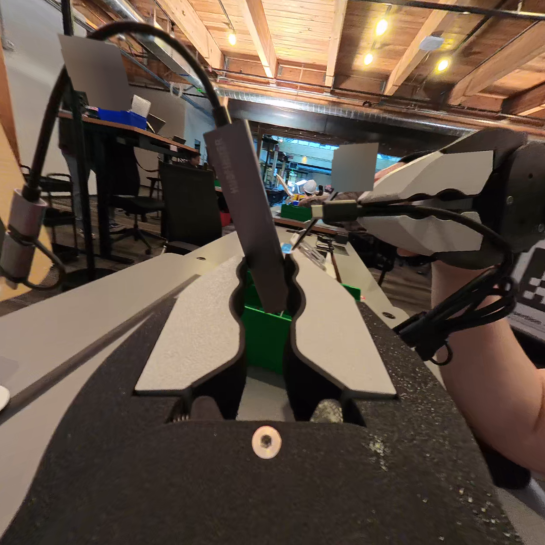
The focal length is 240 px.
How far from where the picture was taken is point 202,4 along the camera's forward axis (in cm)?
394.7

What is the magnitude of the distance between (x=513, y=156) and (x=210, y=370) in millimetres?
222

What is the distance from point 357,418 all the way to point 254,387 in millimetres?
308

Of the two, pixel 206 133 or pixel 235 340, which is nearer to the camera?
pixel 235 340

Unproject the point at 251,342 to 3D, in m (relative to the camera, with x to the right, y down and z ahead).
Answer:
(-0.033, 0.104, 0.357)

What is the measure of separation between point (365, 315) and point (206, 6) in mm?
5981

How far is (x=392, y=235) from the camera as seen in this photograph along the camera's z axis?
0.503ft

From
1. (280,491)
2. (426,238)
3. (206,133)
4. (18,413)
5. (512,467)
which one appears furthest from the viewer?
(512,467)

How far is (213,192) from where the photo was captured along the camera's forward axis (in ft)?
5.294

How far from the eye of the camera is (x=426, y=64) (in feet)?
14.322

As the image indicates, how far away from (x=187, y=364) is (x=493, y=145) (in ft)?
0.702

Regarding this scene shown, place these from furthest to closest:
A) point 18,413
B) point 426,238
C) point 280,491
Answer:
point 18,413
point 426,238
point 280,491

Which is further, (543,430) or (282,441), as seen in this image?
(543,430)

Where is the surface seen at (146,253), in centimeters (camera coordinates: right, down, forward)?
(-138.7, -20.4, 261.9)

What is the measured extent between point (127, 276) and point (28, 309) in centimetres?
19.4

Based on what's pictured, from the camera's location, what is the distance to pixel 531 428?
0.265 metres

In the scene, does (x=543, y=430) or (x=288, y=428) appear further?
(x=543, y=430)

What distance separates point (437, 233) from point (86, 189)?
79.97 inches

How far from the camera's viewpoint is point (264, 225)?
128mm

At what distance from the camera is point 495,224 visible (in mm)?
169

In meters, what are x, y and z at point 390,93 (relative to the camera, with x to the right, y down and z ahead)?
(2.334, -3.567, 4.868)

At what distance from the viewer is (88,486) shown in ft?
0.139

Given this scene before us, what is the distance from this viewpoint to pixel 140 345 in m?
0.073
